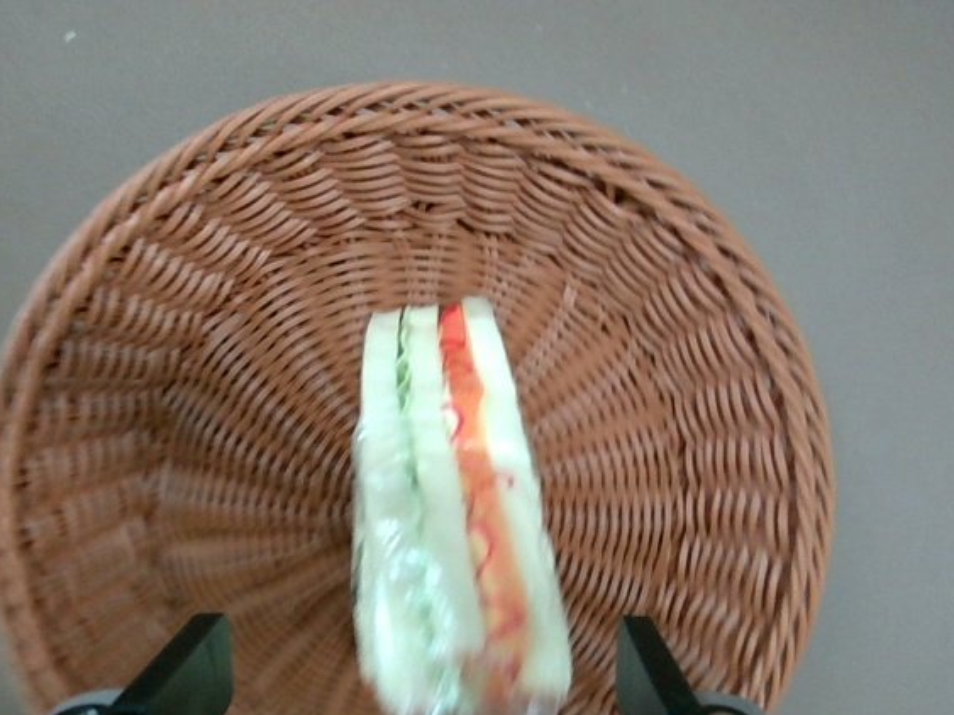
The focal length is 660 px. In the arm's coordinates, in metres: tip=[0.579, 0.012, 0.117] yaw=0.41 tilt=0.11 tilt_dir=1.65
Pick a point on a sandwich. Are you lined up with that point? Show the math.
Sandwich: at (454, 527)
Spot straight below the gripper: (428, 625)
Error right in the image ≈ 0.006 m
Error up in the image ≈ 0.022 m
Image right, in the arm's axes = (cos(yaw), sin(yaw)) = (cos(0.41), sin(0.41)) = (0.917, 0.399)
Image up, in the arm's axes = (-sin(yaw), cos(yaw)) = (-0.399, 0.917)
Move = error right × image right + error up × image up = 0.006 × (0.917, 0.399) + 0.022 × (-0.399, 0.917) = (-0.003, 0.023) m
Target = tip + move = (0.579, 0.012) + (-0.003, 0.023) = (0.576, 0.035) m
Length of the move = √((-0.003)² + 0.023²) = 0.023 m
Lined up (within 0.02 m)? 0.023 ≥ 0.02, so no
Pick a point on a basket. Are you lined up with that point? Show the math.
Basket: at (168, 339)
Spot straight below the gripper: (428, 625)
Error right in the image ≈ -0.101 m
Error up in the image ≈ 0.077 m
Image right, in the arm's axes = (cos(yaw), sin(yaw)) = (cos(0.41), sin(0.41)) = (0.917, 0.399)
Image up, in the arm's axes = (-sin(yaw), cos(yaw)) = (-0.399, 0.917)
Move = error right × image right + error up × image up = -0.101 × (0.917, 0.399) + 0.077 × (-0.399, 0.917) = (-0.123, 0.030) m
Target = tip + move = (0.579, 0.012) + (-0.123, 0.030) = (0.456, 0.042) m
Length of the move = √((-0.123)² + 0.030²) = 0.127 m
Lined up (within 0.02 m)? 0.127 ≥ 0.02, so no
